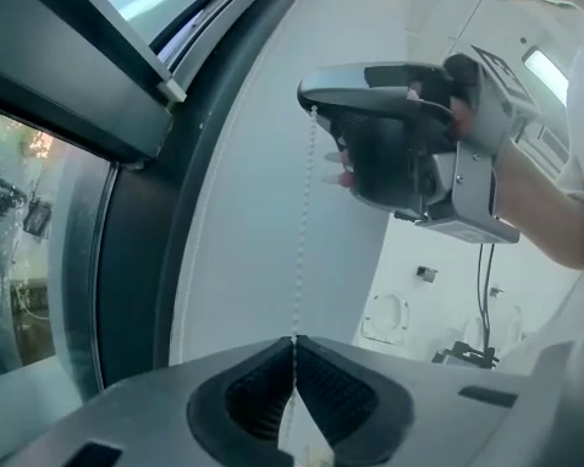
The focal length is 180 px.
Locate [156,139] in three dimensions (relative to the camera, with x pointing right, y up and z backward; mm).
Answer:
(-162, 117, -183)

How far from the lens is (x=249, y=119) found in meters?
0.229

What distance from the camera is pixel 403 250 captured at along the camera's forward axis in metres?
1.591

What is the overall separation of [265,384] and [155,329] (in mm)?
209

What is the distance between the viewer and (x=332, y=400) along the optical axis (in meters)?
0.066

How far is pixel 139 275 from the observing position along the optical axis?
0.188 m

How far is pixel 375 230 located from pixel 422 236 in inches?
71.47

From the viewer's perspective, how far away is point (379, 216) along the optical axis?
20.9 centimetres

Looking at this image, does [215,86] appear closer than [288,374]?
No

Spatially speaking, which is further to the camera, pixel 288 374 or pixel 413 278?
pixel 413 278

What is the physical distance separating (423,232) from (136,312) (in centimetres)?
206.0

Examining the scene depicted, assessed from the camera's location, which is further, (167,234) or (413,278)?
(413,278)

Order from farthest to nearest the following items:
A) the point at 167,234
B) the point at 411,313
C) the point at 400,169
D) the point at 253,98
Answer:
1. the point at 411,313
2. the point at 253,98
3. the point at 167,234
4. the point at 400,169

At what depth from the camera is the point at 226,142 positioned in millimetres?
228

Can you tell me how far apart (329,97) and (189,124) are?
0.171 metres

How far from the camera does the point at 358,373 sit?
0.196 ft

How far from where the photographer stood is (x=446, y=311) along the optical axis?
4.846 ft

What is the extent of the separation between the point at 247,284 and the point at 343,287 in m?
0.116

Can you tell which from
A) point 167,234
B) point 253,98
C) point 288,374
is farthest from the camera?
point 253,98

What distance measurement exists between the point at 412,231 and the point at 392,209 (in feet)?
5.949

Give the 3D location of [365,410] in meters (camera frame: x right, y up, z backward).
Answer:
(0.029, -0.066, -0.049)

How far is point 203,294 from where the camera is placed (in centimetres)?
21.5

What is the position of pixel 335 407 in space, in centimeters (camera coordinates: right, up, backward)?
(2.1, -8.1, -6.4)
